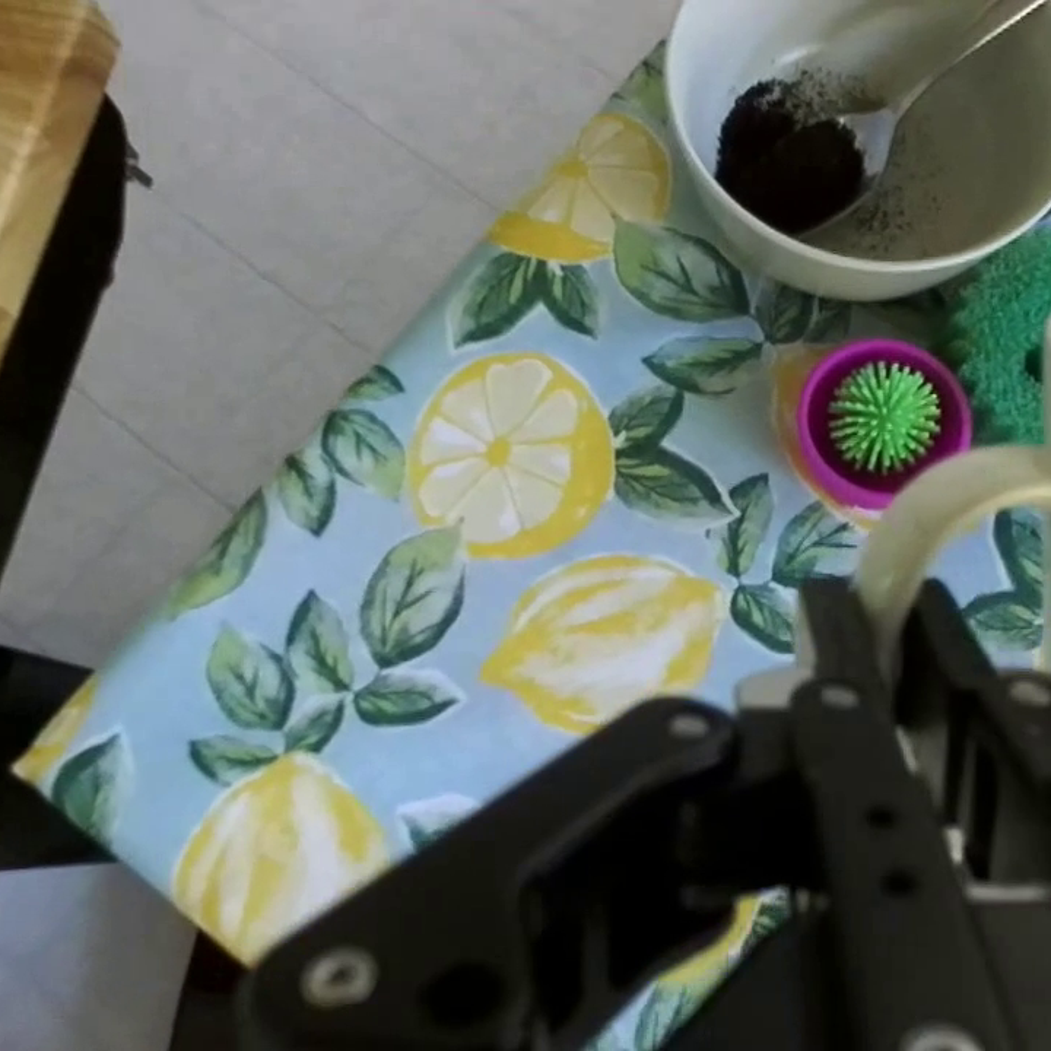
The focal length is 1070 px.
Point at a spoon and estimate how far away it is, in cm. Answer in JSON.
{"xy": [936, 79], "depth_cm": 38.6}
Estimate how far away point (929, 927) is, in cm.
8.2
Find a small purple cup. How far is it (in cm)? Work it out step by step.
Position in the image: (955, 426)
Edge pixels: (801, 469), (948, 366)
Apparent size = √((948 − 801)² + (469 − 366)²) = 179 px
True size ≈ 6.3 cm
Distance from the camera = focal length × true size / apparent size = 1070 × 6.3 / 179 = 37.7 cm
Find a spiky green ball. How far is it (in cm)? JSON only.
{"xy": [886, 416], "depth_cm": 36.4}
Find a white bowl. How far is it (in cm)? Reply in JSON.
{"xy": [856, 272], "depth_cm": 34.7}
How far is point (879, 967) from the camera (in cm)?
7.7
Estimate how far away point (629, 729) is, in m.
0.12
